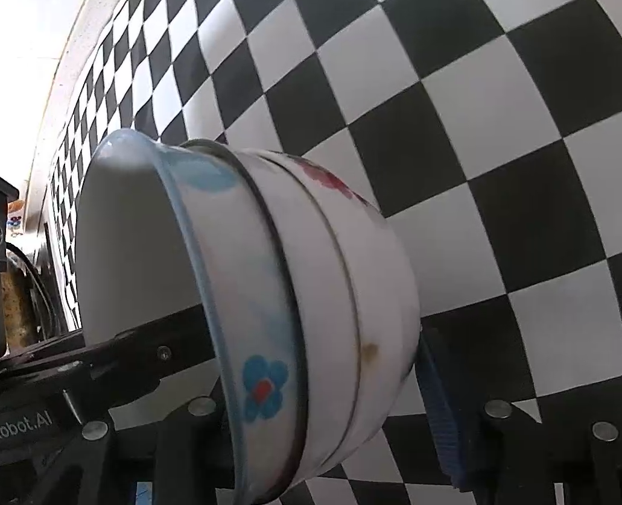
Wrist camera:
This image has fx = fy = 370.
How far apart are the spot at pixel column 534, row 61 and the spot at pixel column 280, row 134 in real space, point to point? Answer in a sentence.
They're about 11.2 centimeters apart.

Camera distance of the spot at pixel column 280, row 134? Answer in a sentence.
The depth is 16.5 centimeters.

The spot at pixel column 534, row 61 and the spot at pixel column 394, row 48: which of them is farther from the lens? Answer in a sentence.
The farther one is the spot at pixel column 394, row 48.

Tell me which of the spot at pixel column 415, row 75 and the spot at pixel column 76, row 62 is more distant from the lens. Answer in a sentence.
The spot at pixel column 76, row 62, it's more distant.

How far is the spot at pixel column 542, row 243 from the spot at pixel column 415, row 75? Tell me briefly.
7.3 centimeters

How far is it from the spot at pixel column 394, row 48 over to the spot at pixel column 76, row 62? Tell me briefly.
Roughly 48.4 centimeters in a straight line.

